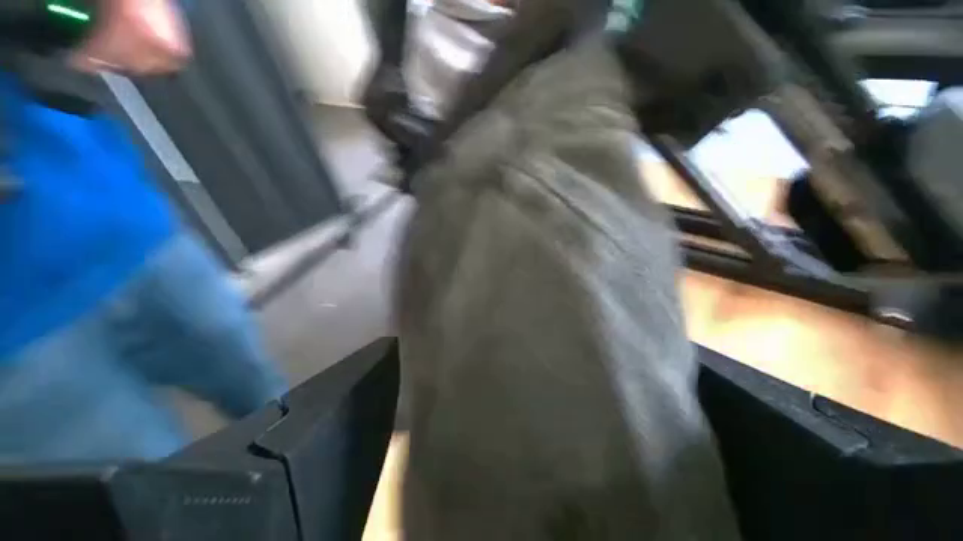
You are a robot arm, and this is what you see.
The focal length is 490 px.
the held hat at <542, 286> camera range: 82 mm
